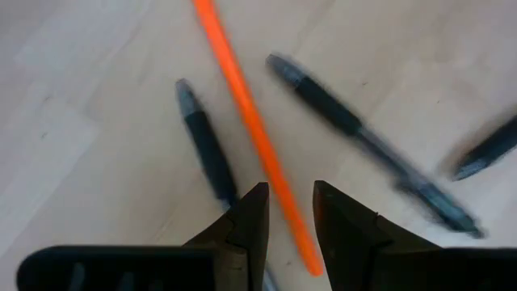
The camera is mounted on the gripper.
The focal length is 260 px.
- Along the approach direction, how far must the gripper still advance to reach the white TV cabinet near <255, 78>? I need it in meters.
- White TV cabinet not visible.
- How far forward must the end effector still travel before its fingertips draw even with the orange pencil near <250, 129>? I need it in meters.
- 0.022 m.
